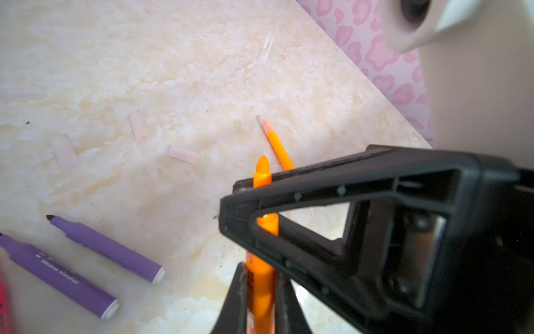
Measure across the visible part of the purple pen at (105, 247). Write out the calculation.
Actual span ≈ 12.5 cm
Opposite edges: (46, 216), (162, 277)
Span in pixels = sqrt((162 - 46)^2 + (277 - 216)^2) = 131 px
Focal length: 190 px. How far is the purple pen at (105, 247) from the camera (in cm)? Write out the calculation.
Depth = focal length * actual span / span in pixels = 190 * 12.5 / 131 = 18.1 cm
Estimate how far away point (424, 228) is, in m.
0.06
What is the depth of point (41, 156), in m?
0.21
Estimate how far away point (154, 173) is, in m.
0.24
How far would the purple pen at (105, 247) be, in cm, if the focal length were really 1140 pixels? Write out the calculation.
Depth = focal length * actual span / span in pixels = 1140 * 12.5 / 131 = 108.8 cm
